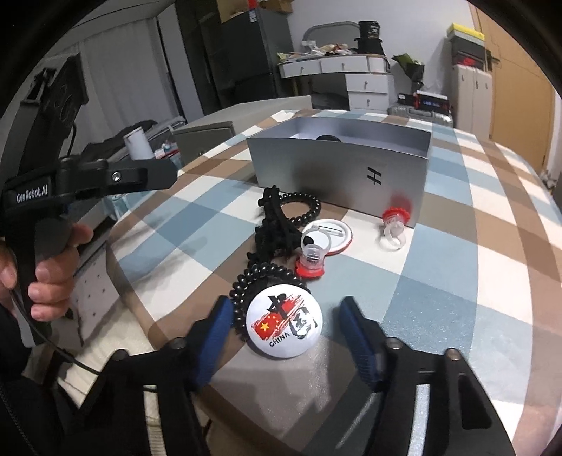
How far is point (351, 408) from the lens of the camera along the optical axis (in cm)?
8.2

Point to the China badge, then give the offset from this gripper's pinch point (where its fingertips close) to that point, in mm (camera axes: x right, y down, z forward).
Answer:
(283, 324), offset (-3, 6, -21)

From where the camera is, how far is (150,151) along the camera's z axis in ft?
3.293

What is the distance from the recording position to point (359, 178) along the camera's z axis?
169 mm

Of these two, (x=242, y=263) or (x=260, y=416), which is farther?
(x=242, y=263)

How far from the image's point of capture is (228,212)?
0.227 meters

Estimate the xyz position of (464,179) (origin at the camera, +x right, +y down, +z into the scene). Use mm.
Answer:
(236, -87, 208)

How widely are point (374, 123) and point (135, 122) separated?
350.1 cm

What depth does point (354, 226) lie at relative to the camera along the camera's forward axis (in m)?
0.178

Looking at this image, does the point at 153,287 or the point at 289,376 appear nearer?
the point at 289,376

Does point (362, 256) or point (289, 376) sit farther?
point (362, 256)

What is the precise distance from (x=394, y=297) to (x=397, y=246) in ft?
0.156

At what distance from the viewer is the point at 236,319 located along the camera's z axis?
0.401 ft

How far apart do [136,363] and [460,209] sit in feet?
0.899

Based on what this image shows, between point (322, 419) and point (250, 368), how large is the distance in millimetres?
49

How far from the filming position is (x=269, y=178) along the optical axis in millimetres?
229

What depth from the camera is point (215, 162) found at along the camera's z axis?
1.185 ft

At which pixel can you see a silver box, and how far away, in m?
(337, 168), 0.176 m

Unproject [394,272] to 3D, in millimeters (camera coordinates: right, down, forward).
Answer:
(74, 20, 136)
